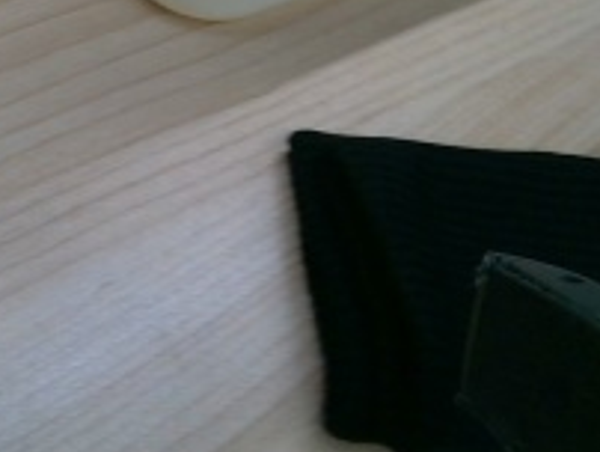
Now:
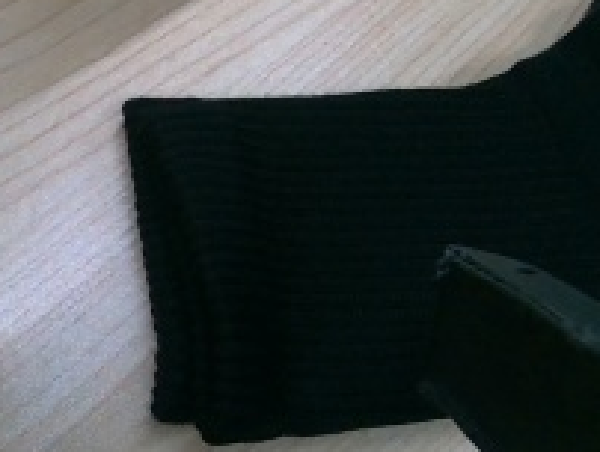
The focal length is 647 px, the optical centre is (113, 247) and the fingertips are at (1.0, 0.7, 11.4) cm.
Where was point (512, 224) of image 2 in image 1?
out of view
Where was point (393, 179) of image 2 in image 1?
[553, 232]
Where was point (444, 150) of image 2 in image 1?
[597, 212]
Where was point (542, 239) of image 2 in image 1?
out of view
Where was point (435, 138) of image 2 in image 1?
[587, 200]
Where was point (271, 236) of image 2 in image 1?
[443, 268]
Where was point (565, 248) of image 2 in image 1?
out of view
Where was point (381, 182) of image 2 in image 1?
[542, 233]
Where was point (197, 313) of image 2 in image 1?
[386, 326]
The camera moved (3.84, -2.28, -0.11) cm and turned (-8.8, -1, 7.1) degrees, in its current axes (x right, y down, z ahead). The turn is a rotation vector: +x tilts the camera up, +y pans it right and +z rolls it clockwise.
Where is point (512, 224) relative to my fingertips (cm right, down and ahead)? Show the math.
Match in image 1: out of view, so can't triangulate
Depth ≈ 14.5 cm
Right of the camera = (x - centre x) * depth / focal length = (512 - 113) * 14.5 / 647 = 8.9 cm
Down from the camera = (y - centre y) * depth / focal length = (224 - 247) * 14.5 / 647 = -0.5 cm
Offset = (right, down, depth) - fingertips = (8.9, -0.5, 14.5) - (1.0, 0.7, 11.4) = (7.9, -1.2, 3.1) cm
Between the fingers? no
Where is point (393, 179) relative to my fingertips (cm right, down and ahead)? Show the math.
Match in image 1: (553, 232)
Lens distortion: small
Corrected for the turn = (553, 232) rotated by (8.8, 1, -7.1) degrees = (568, 73)
Shift in x = 568 - 393 = 175 px
Pixels from centre = 568 - 113 = 455 px
Depth = (focal length * move right - pixels from centre * move ahead) / shift = (647 * 3.84 - 455 * (-0.11)) / 175 = (2484.48 - (-50.05)) / 175 = 2534.53 / 175 = 14.5 cm
Right of the camera = (x - centre x) * depth / focal length = (393 - 113) * 14.5 / 647 = 6.3 cm
Down from the camera = (y - centre y) * depth / focal length = (179 - 247) * 14.5 / 647 = -1.5 cm
Offset = (right, down, depth) - fingertips = (6.3, -1.5, 14.5) - (1.0, 0.7, 11.4) = (5.3, -2.2, 3.1) cm
Between the fingers? no
